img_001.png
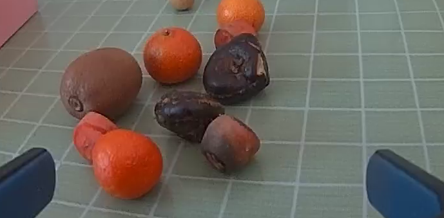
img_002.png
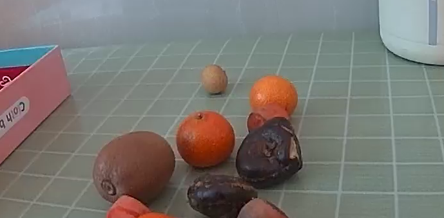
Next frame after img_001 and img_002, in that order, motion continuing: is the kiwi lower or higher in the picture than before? lower
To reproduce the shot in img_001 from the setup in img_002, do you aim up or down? down
